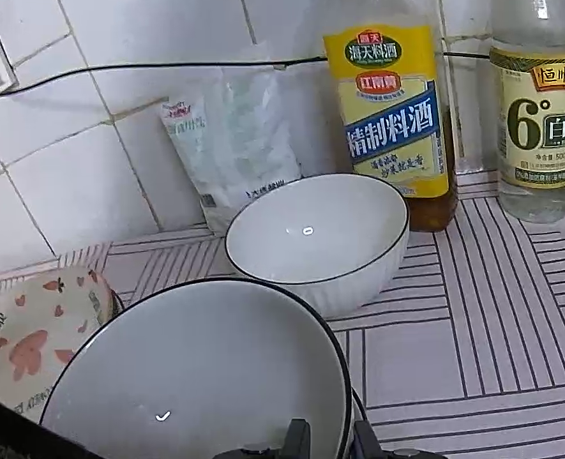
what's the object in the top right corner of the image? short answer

A clear bottle of liquid

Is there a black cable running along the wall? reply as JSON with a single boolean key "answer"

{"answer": true}

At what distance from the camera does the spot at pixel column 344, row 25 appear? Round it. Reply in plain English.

Relative to the camera, the spot at pixel column 344, row 25 sits at a depth of 30 cm.

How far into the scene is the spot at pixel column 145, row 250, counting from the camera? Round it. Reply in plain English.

The z-distance from the camera to the spot at pixel column 145, row 250 is 46 cm.

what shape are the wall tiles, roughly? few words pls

Roughly square or rectangular

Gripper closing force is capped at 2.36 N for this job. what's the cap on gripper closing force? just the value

2.36 N

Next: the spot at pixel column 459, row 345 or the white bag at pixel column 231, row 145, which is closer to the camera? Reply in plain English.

For the spot at pixel column 459, row 345 versus the white bag at pixel column 231, row 145, closer to the camera is the spot at pixel column 459, row 345.

